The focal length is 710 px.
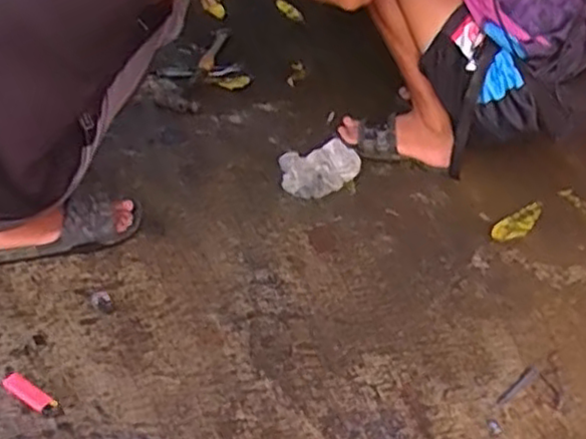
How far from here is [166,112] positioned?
4.611 feet

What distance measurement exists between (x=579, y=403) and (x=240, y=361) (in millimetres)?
471

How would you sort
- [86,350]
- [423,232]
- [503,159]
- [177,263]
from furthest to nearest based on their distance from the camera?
[503,159] > [423,232] > [177,263] > [86,350]

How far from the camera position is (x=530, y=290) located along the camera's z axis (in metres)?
1.15

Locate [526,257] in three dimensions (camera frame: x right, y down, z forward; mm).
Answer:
(397, 64, 1214)

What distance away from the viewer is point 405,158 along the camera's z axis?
4.483ft

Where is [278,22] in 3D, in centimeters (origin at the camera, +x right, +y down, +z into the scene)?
(-3.7, -49.7, 179.7)

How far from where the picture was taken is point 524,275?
1181 millimetres

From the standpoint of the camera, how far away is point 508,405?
37.93 inches

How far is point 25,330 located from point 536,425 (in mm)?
692

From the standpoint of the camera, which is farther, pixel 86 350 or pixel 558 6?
pixel 558 6

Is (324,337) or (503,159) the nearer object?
(324,337)

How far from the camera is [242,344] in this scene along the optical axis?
3.228 ft

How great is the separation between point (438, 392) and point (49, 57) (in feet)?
2.13

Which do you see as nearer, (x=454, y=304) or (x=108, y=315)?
(x=108, y=315)

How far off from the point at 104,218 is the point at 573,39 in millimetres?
795

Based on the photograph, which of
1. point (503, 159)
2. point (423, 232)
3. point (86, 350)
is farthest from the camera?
point (503, 159)

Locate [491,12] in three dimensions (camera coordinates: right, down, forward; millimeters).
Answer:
(319, -333, 1148)

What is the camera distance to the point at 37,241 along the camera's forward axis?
3.424 ft

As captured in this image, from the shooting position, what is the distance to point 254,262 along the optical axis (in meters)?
1.12

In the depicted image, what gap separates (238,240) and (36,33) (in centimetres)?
51.7

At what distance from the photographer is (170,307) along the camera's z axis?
1.03 metres

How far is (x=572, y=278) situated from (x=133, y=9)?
821 mm
